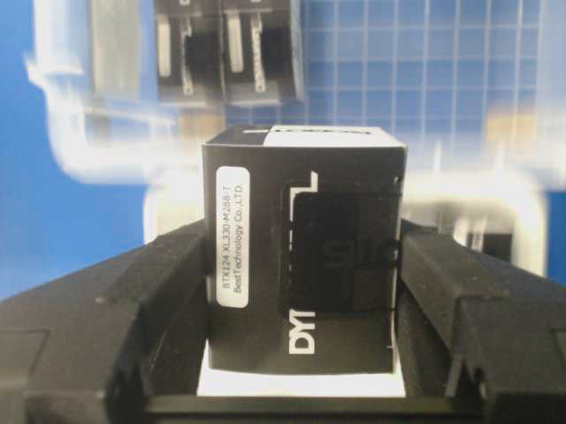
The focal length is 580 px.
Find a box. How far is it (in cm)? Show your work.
Position in the image: (302, 202)
Opposite edges: (207, 249), (397, 249)
Span in the image = 397 - 207 = 190 px
True span ≈ 4.4 cm
Distance = focal length × true span / span in the image = 580 × 4.4 / 190 = 13.4 cm
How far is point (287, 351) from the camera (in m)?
0.138
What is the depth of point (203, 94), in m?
0.398
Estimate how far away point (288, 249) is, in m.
0.132
